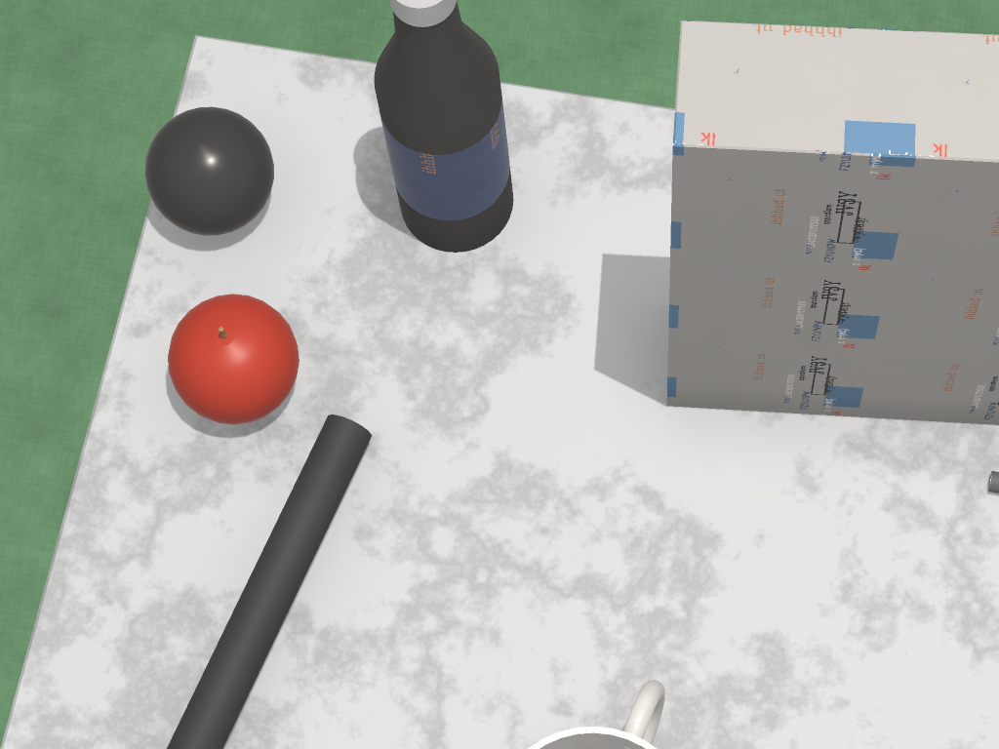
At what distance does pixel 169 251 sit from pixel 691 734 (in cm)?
37.5

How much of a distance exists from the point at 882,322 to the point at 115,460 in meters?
0.40

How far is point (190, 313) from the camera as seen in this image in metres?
1.26

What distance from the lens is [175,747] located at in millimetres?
1207

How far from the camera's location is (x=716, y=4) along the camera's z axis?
2.30 meters

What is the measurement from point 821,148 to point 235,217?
392 millimetres

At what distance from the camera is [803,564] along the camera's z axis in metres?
1.25

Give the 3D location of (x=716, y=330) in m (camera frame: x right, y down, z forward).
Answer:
(0.102, -0.021, 1.181)

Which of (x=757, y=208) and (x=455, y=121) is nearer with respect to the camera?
(x=757, y=208)

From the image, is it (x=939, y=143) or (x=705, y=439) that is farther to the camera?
(x=705, y=439)

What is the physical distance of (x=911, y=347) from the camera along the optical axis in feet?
3.88

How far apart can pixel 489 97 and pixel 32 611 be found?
3.478 ft

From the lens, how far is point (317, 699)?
4.056ft

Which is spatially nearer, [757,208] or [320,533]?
[757,208]

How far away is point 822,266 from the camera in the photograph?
110.3 cm

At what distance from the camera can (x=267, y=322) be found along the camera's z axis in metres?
1.25

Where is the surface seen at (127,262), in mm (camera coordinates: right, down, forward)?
(-330, -99, 2234)

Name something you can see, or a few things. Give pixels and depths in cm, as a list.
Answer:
- bottle (444,127): 118.8 cm
